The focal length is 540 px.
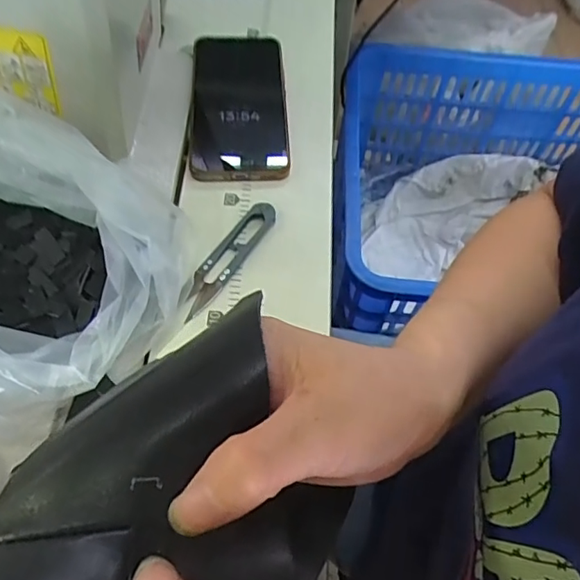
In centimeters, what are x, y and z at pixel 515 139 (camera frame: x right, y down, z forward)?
(37.6, -25.1, 89.5)

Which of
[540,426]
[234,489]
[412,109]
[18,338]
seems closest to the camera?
[234,489]

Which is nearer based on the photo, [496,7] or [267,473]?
[267,473]

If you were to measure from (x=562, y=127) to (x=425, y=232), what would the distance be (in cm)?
27.5

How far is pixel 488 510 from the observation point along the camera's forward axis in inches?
7.85

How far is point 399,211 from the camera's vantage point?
36.51 inches

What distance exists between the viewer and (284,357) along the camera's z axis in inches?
7.79

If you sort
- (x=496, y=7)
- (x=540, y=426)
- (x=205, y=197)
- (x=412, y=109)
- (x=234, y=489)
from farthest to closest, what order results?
(x=496, y=7) → (x=412, y=109) → (x=205, y=197) → (x=540, y=426) → (x=234, y=489)

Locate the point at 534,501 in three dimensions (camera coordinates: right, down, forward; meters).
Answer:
(0.084, 0.072, 0.184)

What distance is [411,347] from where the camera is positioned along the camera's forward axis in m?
0.23

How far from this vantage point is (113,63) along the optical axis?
0.35 m

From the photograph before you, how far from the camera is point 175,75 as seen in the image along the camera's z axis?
0.46 m

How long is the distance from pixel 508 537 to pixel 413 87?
75.1 cm

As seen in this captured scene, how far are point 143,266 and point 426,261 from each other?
0.67 metres

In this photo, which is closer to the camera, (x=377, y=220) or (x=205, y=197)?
(x=205, y=197)

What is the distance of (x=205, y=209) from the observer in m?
0.40

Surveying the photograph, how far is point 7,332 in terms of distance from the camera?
0.30 meters

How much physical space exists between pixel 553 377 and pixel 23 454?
10.31 inches

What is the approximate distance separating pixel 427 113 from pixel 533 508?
0.77 metres

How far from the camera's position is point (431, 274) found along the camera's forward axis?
0.91 meters

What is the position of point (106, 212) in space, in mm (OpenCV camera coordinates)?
(-113, -47, 330)

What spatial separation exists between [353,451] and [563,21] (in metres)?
2.22

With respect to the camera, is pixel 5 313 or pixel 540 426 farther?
pixel 5 313
